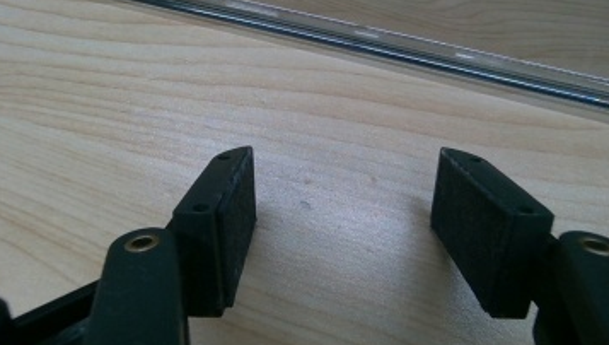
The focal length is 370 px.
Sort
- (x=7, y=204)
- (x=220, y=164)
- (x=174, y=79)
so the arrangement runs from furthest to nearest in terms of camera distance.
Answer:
1. (x=174, y=79)
2. (x=7, y=204)
3. (x=220, y=164)

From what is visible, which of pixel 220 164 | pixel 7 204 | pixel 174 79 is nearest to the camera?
pixel 220 164

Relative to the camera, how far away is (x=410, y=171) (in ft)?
0.372

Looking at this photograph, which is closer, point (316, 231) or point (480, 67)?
point (316, 231)

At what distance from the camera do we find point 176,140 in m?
0.121

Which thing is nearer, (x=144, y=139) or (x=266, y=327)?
(x=266, y=327)

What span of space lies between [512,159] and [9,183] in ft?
0.512

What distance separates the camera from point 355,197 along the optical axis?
0.361 ft

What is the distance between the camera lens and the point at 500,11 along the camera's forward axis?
145 millimetres

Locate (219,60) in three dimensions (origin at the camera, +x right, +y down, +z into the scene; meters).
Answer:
(-0.032, -0.041, 0.137)

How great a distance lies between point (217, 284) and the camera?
7.3 centimetres

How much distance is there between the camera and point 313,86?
0.130m

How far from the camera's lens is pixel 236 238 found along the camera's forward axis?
80 millimetres

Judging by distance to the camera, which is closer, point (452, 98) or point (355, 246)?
point (355, 246)

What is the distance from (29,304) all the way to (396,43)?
0.140 metres

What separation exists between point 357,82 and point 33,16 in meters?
0.135

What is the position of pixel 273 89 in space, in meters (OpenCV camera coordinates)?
(-0.011, -0.029, 0.130)

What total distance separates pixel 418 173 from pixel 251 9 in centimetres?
9.4

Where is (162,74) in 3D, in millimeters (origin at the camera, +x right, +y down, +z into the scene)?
(-51, -36, 134)

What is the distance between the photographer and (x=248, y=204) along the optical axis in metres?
0.094

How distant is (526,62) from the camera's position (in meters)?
0.131

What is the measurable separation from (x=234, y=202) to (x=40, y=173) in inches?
3.02

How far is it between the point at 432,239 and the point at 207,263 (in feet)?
0.207
